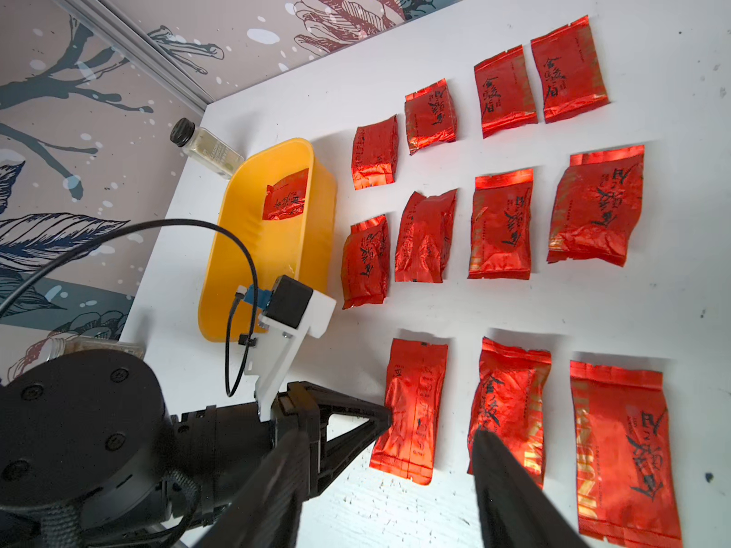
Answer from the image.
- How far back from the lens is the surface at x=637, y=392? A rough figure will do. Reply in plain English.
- 0.20 m from the camera.
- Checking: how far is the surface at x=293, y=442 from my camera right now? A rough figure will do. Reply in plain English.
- 0.09 m, roughly.
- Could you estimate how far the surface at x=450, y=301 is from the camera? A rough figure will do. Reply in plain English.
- About 0.30 m from the camera.
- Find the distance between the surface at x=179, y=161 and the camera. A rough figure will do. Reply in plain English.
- Estimated at 0.75 m.
